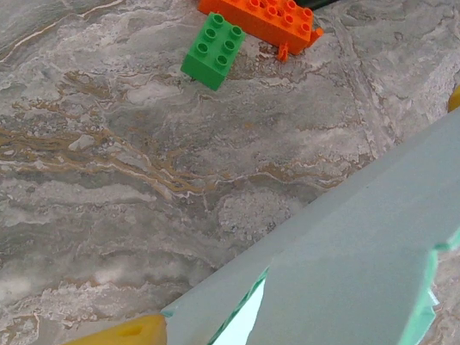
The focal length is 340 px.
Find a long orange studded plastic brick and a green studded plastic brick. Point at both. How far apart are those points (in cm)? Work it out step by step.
Long orange studded plastic brick: at (264, 19), depth ≈ 27.1 cm
Green studded plastic brick: at (217, 50), depth ≈ 24.5 cm
Offset in the image plane ≈ 5.4 cm
Depth offset = 27.1 − 24.5 = 2.6 cm
Straight-line distance = √(offset in the image plane² + depth offset²) = √(5.4² + 2.6²) = 6.0 cm
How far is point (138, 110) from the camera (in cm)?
23.2
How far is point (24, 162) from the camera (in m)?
0.20
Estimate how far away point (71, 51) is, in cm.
22.7
